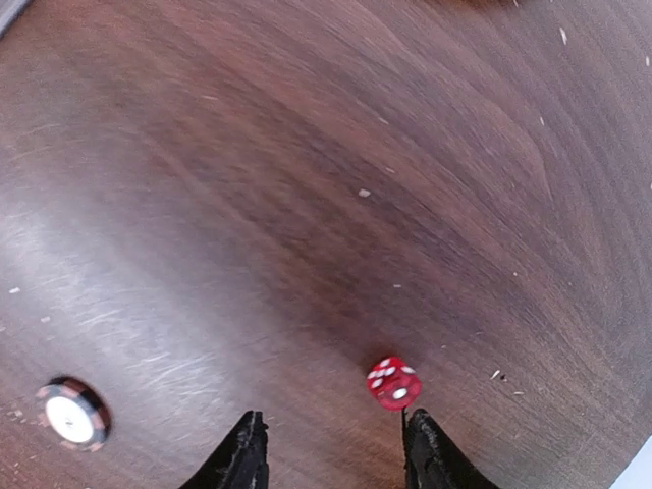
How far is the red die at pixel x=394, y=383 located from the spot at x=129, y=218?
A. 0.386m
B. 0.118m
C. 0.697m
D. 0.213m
B.
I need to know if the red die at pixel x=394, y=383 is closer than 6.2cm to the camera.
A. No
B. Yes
A.
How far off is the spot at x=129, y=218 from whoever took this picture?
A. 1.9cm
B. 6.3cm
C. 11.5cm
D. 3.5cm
C.
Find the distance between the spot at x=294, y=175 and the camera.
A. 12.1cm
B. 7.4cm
A.
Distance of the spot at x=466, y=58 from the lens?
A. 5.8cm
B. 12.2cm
B.
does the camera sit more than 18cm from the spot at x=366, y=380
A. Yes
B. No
B.
